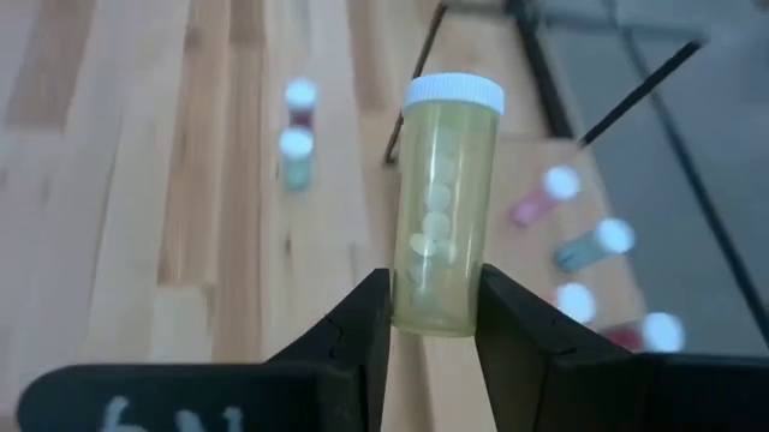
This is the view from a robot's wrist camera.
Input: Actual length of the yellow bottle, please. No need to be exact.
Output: 6 cm.
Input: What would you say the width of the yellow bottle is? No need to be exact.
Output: 2 cm.
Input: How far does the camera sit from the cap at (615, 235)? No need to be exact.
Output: 28 cm.
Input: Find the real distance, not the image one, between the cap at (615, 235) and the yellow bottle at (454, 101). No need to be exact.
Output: 24 cm.
